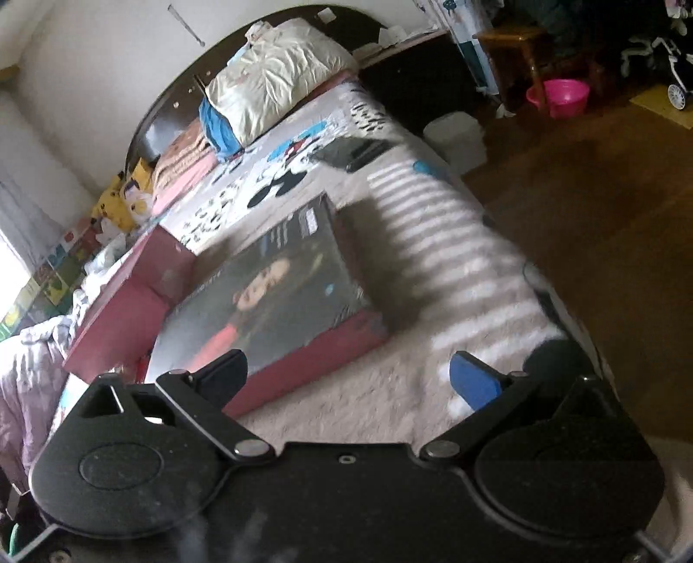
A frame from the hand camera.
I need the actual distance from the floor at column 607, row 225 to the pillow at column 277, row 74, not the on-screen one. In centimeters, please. 126.2
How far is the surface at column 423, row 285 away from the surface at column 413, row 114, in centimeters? 144.3
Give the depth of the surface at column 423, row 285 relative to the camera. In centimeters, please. 22.4
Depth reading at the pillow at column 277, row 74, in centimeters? 107.5
